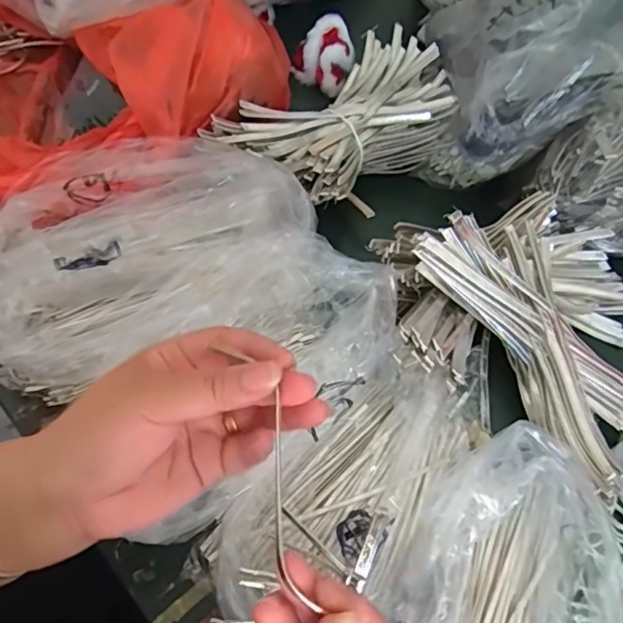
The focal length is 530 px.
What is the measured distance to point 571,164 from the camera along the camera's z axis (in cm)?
45.5

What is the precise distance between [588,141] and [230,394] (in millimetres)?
370

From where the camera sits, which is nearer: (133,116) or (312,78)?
(133,116)

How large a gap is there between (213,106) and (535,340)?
343 mm

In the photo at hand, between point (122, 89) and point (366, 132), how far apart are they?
0.222 meters

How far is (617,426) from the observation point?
411 mm

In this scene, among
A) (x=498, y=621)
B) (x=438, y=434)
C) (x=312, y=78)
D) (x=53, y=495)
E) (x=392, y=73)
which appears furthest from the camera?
(x=312, y=78)

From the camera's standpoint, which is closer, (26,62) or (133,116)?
(133,116)

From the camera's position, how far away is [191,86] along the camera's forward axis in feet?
1.509

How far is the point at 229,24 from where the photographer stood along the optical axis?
47.2 cm

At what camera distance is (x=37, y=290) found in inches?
15.27

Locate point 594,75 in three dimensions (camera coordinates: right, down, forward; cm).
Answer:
(22.3, -18.6, 42.0)

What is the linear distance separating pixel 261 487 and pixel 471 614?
156 mm

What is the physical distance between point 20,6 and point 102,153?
0.323 meters

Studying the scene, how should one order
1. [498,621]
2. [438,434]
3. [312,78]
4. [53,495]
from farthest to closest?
[312,78] → [438,434] → [498,621] → [53,495]

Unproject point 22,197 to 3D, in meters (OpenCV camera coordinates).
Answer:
(-0.242, -0.095, 0.445)

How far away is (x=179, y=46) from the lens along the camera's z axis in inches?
17.68

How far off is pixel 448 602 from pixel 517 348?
0.200 m

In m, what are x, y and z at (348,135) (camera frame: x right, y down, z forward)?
(0.034, -0.164, 0.495)

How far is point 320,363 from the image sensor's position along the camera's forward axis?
0.354 m

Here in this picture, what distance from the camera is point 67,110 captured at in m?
0.505

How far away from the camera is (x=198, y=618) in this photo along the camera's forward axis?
13.81 inches

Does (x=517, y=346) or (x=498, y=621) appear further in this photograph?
(x=517, y=346)
